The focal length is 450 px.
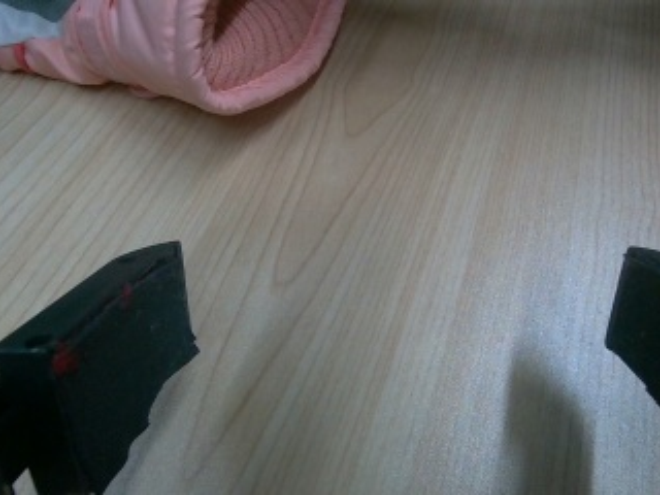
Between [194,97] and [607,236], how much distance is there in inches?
5.09

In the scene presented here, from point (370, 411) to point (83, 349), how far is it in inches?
2.58

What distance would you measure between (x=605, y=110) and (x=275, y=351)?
5.39 inches

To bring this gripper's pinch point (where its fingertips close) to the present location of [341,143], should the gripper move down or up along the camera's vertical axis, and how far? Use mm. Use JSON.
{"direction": "up", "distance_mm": 42}

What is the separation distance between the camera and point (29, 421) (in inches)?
2.37

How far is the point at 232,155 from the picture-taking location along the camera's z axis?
0.150 metres

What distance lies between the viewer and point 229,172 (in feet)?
0.481

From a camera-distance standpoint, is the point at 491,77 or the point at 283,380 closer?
the point at 283,380

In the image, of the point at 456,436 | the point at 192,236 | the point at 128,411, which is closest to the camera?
the point at 128,411

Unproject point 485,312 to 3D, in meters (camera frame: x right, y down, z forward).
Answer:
(0.041, 0.017, 0.116)

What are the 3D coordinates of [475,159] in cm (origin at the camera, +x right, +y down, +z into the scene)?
(4.7, -2.8, 14.2)

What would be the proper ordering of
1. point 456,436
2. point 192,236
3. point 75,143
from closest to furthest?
point 456,436, point 192,236, point 75,143

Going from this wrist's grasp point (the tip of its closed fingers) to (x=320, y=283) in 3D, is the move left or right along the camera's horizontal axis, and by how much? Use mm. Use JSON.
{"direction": "left", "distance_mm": 19}

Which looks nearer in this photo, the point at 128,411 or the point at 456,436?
the point at 128,411

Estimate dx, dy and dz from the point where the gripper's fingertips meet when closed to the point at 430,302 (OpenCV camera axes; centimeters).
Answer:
(1.0, 0.7, 0.6)

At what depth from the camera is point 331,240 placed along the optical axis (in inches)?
5.13

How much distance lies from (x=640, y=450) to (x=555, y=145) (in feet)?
0.303

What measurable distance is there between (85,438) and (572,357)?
0.104 m

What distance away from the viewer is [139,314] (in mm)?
75

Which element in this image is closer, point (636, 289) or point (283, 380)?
point (636, 289)

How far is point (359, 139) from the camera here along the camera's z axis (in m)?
0.150

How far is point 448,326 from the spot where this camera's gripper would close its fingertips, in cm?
1.9

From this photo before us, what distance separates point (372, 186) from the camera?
5.50 inches

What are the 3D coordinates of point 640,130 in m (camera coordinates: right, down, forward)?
(0.105, -0.039, 0.144)

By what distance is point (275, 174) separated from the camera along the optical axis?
145mm

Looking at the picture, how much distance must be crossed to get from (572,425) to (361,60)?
0.460 feet

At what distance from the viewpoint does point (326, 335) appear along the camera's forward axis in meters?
0.116
